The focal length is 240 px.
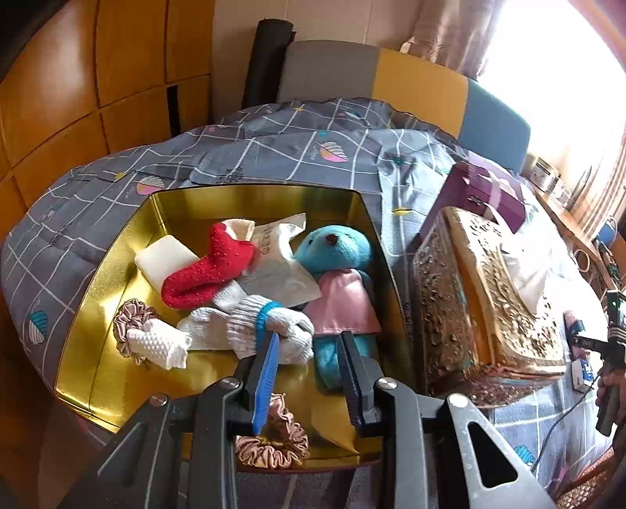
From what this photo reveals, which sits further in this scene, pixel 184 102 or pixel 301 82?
pixel 184 102

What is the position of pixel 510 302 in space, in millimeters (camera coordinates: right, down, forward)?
(137, 20, 119)

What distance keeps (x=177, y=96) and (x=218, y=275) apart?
1.13 metres

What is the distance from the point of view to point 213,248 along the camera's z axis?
0.19 metres

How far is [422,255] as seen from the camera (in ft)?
0.76

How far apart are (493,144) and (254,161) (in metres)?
0.97

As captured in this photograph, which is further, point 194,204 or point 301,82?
point 301,82

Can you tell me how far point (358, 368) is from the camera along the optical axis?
85 millimetres

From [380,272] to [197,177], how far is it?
346mm

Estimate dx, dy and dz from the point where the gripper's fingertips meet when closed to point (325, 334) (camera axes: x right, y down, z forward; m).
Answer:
(0.014, 0.014, 0.056)

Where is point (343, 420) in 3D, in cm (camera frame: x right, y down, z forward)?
(2.8, 11.7, 16.3)

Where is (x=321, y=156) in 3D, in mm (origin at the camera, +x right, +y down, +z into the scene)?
(28, -241, 452)

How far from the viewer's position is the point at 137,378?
16.3cm

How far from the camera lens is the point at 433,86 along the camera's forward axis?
2.056 feet

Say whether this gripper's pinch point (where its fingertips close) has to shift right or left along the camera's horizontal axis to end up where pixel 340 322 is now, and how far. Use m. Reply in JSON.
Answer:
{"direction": "right", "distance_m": 0.026}

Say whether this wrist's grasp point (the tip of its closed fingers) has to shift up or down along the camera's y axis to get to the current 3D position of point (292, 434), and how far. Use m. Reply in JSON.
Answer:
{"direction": "down", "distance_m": 0.073}

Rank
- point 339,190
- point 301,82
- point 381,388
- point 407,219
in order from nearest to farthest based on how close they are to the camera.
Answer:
point 381,388, point 339,190, point 407,219, point 301,82

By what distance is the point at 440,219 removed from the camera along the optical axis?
20.6 centimetres

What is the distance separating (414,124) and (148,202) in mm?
878

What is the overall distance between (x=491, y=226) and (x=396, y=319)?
0.14m

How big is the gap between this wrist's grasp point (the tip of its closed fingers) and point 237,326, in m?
0.06

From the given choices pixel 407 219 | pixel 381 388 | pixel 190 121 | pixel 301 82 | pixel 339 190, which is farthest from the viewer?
pixel 190 121

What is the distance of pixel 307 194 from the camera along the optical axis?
0.28 metres

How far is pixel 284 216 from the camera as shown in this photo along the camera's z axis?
30.9 centimetres

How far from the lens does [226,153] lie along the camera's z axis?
15.41 inches

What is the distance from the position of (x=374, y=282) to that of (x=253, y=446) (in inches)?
6.73

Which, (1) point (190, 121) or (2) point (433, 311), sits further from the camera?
(1) point (190, 121)
